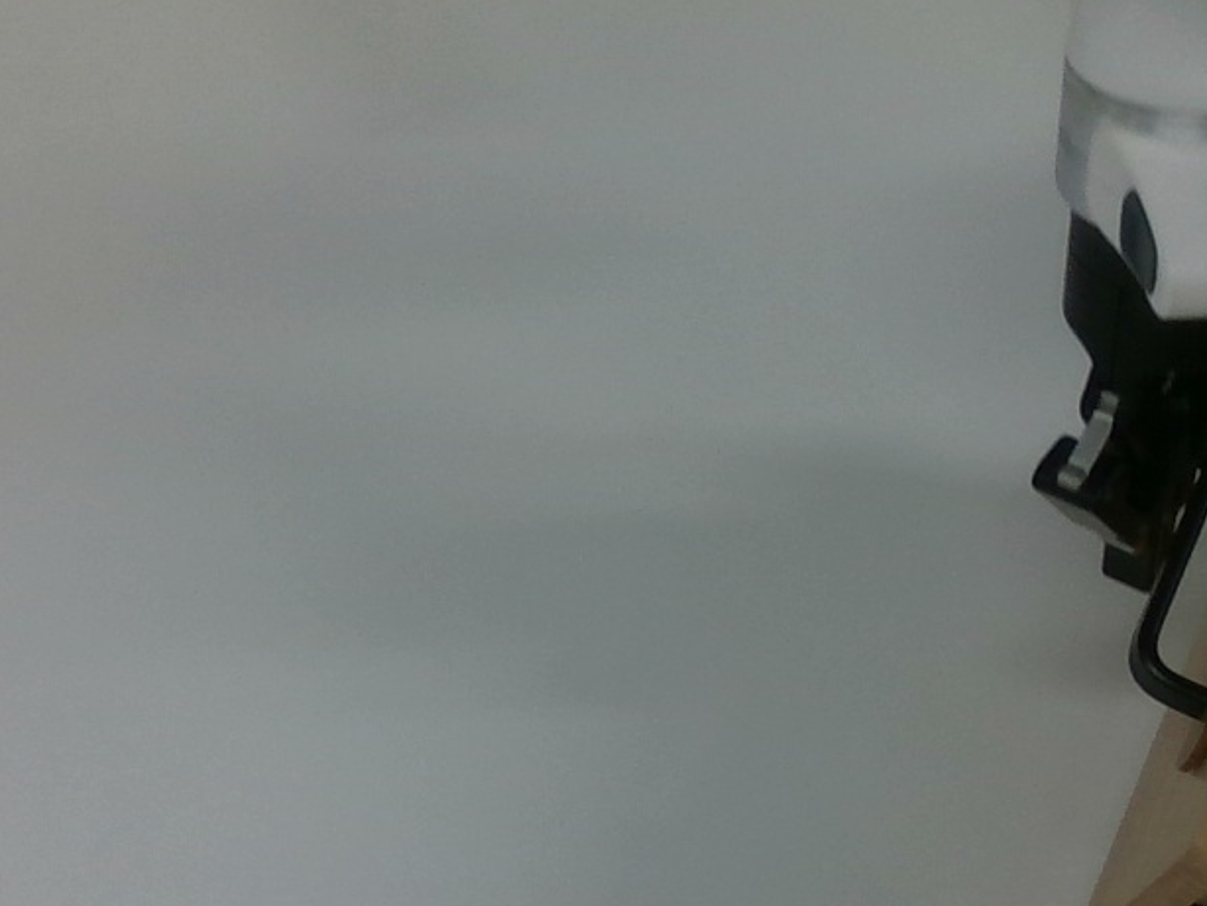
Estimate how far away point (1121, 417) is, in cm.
61.7
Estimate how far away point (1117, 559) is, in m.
0.699
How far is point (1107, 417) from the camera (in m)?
0.624
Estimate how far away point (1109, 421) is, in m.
0.624
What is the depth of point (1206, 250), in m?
0.516
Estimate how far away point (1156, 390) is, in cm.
61.9
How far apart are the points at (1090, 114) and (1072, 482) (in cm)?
13.3
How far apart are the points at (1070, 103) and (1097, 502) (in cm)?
14.0
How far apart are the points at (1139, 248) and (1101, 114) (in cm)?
4.5
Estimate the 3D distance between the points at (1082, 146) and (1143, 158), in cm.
3.4
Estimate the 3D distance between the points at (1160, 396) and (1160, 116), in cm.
12.1
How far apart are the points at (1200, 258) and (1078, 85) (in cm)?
7.8
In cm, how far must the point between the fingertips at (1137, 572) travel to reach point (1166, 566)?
1.3
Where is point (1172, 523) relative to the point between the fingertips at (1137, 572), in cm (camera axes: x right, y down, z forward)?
0.6, -1.9, -2.5
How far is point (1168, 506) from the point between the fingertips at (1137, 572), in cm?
4.9
